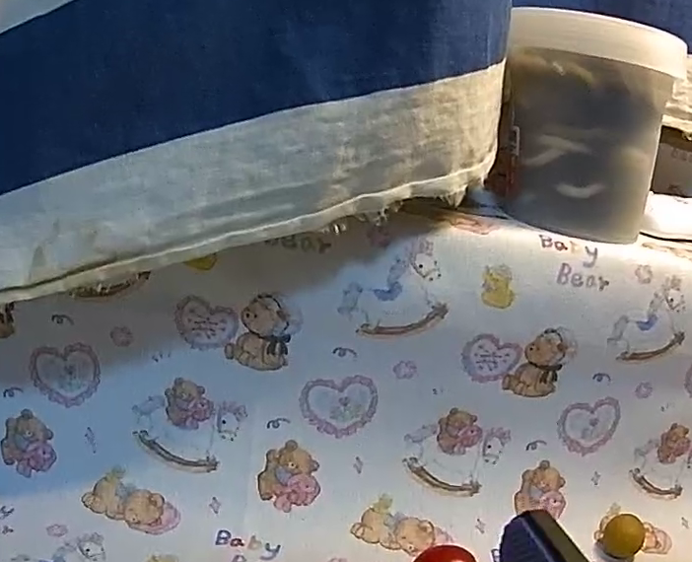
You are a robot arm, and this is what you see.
**What is the direct line distance between the spot at [414, 369] and the spot at [293, 419]?
Options: 10 cm | 6 cm | 17 cm**
6 cm

**Estimate depth: the spot at [52, 143].
Options: 9 cm | 13 cm | 20 cm | 30 cm**
20 cm

**depth from camera for the spot at [502, 284]
Options: 13 cm | 27 cm | 6 cm**
27 cm

**Which has the lower depth value, the spot at [414, 369] or the spot at [141, 156]?
Options: the spot at [141, 156] | the spot at [414, 369]**
the spot at [141, 156]

**distance camera the spot at [323, 300]
Options: 26 cm | 57 cm**
26 cm

**Quick one: depth of the spot at [293, 419]?
Options: 136 cm | 62 cm | 28 cm**
28 cm

**Roughly how far is the spot at [52, 143] from the spot at [323, 300] in the actual scene?
Options: 23 cm | 13 cm**
13 cm

**Say the depth of the spot at [172, 370].
Options: 108 cm | 54 cm | 27 cm**
27 cm

